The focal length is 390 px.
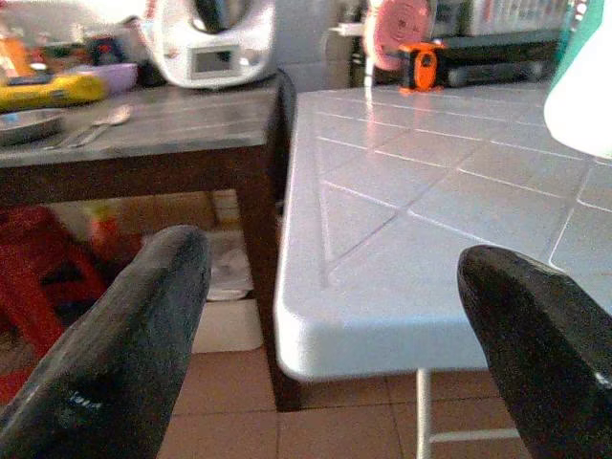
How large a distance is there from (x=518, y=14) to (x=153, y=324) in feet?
3.14

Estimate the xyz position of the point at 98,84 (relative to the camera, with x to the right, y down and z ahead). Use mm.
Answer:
(-505, -344, 917)

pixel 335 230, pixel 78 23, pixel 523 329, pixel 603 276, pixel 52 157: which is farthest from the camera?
pixel 78 23

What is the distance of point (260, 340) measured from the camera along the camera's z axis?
3.580 ft

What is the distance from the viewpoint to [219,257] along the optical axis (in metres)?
1.05

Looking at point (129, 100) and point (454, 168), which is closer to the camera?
point (454, 168)

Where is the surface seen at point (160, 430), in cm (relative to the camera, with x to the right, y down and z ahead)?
(-2.8, 3.9, 7.2)

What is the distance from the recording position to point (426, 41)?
30.27 inches

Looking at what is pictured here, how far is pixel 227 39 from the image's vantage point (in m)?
0.88

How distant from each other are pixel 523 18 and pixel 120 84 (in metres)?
0.95

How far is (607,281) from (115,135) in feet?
2.16

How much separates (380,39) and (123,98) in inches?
23.99

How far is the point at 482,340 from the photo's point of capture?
90mm

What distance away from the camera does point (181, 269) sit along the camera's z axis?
80mm

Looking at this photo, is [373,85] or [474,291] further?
[373,85]

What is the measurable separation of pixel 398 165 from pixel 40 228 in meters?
0.90

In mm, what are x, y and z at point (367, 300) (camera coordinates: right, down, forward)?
(33, 41, 210)

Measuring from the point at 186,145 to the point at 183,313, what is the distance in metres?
0.53

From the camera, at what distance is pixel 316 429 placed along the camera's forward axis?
894 mm

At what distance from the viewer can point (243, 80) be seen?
2.835 feet

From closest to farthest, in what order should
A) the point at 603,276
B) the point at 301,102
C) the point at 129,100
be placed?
the point at 603,276, the point at 301,102, the point at 129,100

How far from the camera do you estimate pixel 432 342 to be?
196 millimetres

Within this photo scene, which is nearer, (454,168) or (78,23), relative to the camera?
(454,168)
